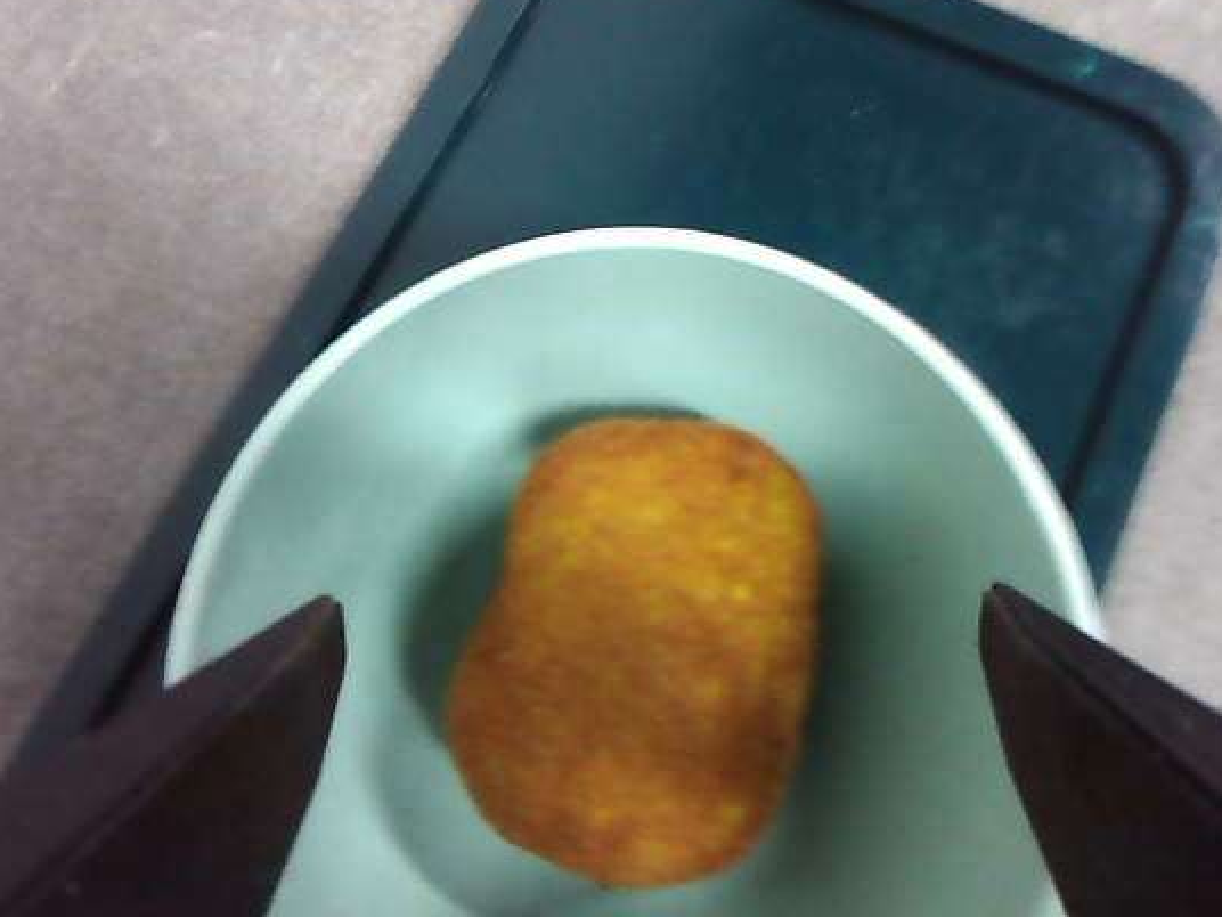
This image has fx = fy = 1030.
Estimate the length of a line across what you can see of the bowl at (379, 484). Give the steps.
Actual size ≈ 12.0 cm
Edges: (185, 572), (1086, 572)
Apparent size = 1086 - 185 = 901 px
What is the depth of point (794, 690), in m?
0.16
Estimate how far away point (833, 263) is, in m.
0.21
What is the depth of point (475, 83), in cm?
22.8
